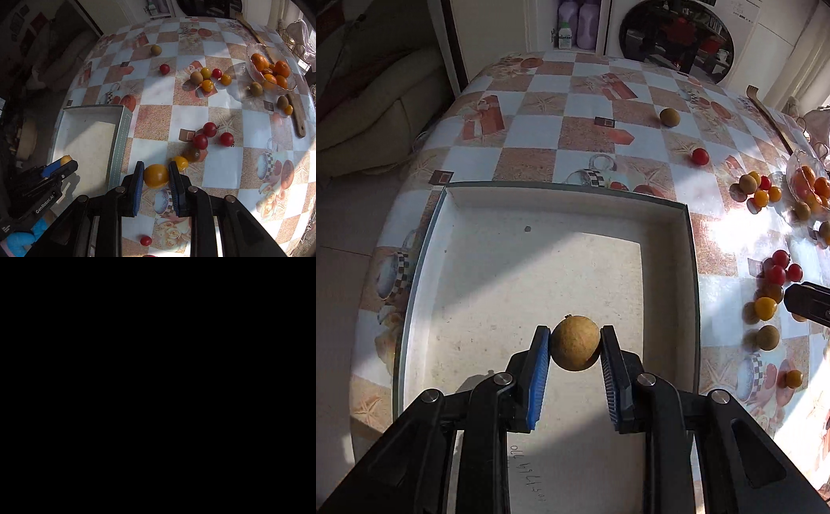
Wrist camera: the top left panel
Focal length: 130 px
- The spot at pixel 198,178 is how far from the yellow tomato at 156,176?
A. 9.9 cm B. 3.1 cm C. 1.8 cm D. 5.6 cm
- A
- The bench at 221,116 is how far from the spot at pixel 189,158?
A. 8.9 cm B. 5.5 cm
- A
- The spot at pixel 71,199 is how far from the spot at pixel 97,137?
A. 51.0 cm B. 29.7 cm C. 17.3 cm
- C
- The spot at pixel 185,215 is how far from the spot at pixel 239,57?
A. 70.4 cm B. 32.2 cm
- B
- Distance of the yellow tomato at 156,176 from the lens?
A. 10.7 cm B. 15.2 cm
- A
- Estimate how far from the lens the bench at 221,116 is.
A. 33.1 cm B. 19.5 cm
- B
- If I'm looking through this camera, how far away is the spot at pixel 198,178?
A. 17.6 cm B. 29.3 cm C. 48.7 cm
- A
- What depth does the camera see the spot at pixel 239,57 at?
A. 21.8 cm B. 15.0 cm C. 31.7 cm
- A
